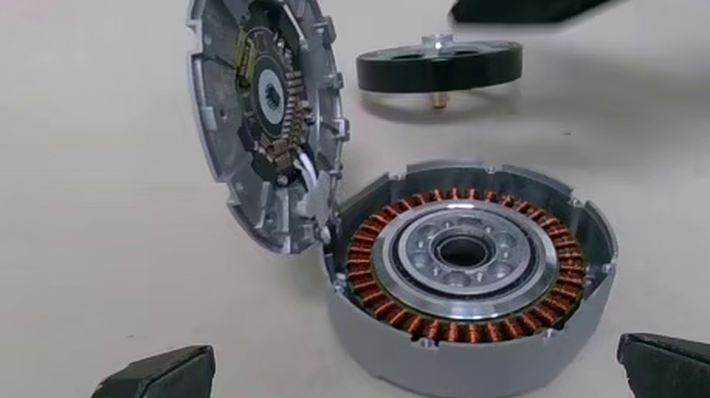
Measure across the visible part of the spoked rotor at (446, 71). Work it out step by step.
Real size ≈ 7.2 cm
Endpoints: (357, 71), (521, 71)
Size in the image = 521 - 357 = 164 px
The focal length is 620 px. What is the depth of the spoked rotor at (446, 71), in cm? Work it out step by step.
Distance = focal length · real size / size in the image = 620 · 7.2 / 164 = 27.2 cm
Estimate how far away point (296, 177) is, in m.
0.174
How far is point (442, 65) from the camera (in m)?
0.257
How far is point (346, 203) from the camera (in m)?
0.193
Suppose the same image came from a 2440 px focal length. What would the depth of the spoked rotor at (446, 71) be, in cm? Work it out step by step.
Distance = focal length · real size / size in the image = 2440 · 7.2 / 164 = 107.1 cm
